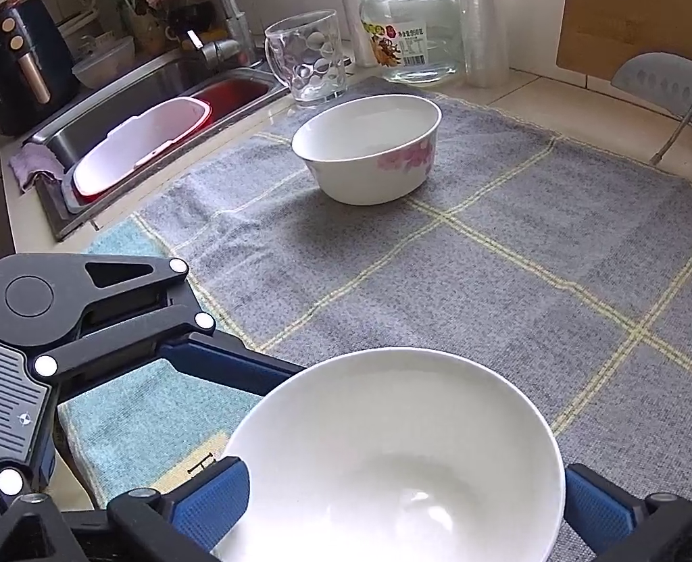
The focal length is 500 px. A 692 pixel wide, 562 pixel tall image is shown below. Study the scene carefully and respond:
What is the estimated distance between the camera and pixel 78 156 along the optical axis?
961 millimetres

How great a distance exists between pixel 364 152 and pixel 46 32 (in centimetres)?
106.0

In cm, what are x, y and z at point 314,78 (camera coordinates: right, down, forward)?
(-3.8, -22.3, 52.2)

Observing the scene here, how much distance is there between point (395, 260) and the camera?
323 millimetres

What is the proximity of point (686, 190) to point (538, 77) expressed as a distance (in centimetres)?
25.0

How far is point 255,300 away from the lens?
33.0 cm

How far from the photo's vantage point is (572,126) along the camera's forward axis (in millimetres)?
408

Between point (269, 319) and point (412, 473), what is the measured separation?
17.3cm

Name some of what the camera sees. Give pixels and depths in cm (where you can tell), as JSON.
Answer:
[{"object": "grey checked cloth", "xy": [558, 290], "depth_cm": 27.5}, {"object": "flowered bowl", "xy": [369, 155]}, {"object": "white bowl", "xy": [390, 419], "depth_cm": 16.9}]

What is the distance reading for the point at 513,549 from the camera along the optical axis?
11.7 cm

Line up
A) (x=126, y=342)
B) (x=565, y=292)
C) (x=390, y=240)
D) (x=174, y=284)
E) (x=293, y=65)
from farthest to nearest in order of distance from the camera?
(x=293, y=65), (x=390, y=240), (x=565, y=292), (x=174, y=284), (x=126, y=342)

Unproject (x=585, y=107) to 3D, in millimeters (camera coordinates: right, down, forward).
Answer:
(227, -178, 434)

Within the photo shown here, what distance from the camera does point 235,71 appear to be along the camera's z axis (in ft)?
2.450

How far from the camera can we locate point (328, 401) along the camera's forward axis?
0.559ft

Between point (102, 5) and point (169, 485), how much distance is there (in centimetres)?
153.4

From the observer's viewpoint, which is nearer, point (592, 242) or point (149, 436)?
point (149, 436)

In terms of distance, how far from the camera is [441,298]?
29.2 centimetres

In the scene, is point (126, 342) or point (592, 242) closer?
point (126, 342)
